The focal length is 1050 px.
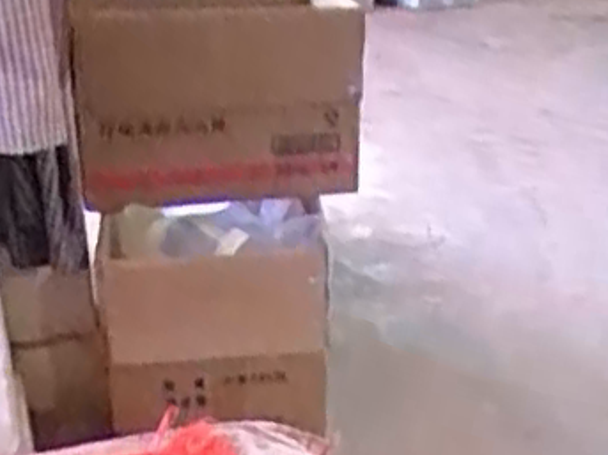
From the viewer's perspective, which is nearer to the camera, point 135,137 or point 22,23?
point 22,23

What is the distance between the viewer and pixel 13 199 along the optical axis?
139.9 centimetres

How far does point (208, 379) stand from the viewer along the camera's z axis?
1.47 m

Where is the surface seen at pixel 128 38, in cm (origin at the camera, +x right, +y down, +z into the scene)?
(-23.8, -26.0, 149.4)

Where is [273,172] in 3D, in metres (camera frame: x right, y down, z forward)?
(-0.043, -0.080, 1.546)

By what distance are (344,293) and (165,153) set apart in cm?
78.5

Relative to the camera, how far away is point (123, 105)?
1.49 meters

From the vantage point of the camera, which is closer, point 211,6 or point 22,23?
point 22,23

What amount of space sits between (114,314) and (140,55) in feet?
1.17

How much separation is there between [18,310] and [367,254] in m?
0.81

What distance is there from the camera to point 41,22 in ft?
3.47

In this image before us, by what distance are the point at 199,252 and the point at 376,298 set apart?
2.441ft

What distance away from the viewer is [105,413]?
5.045ft

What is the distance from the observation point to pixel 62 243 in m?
1.45

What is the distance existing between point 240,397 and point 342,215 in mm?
861

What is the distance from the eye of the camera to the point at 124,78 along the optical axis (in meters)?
1.50

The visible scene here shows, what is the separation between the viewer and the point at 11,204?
1.40m

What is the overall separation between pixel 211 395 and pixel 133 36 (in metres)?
0.51

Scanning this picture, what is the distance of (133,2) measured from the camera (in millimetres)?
1507

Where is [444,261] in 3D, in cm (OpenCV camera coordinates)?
(29.2, 7.0, 217.7)

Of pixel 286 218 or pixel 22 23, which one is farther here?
pixel 286 218
